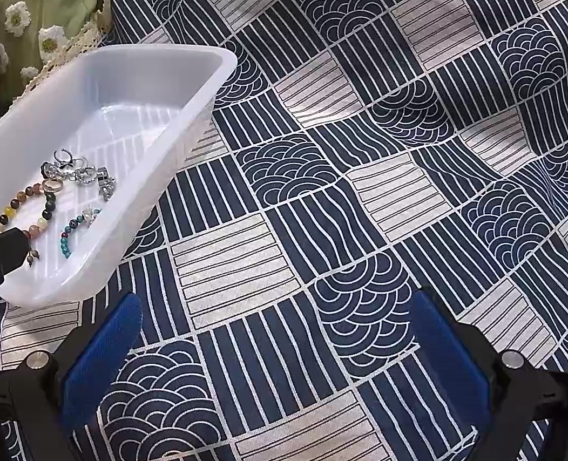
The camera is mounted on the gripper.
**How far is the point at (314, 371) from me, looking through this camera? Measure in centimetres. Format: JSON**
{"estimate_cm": 18.6}

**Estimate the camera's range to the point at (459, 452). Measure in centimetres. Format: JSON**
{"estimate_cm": 14.9}

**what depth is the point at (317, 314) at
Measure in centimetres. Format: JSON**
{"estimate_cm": 20.8}

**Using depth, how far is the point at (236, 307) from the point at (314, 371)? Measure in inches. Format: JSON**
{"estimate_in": 2.5}

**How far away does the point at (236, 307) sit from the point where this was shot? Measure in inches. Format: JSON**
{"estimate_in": 8.2}

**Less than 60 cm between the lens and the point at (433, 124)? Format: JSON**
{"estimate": true}

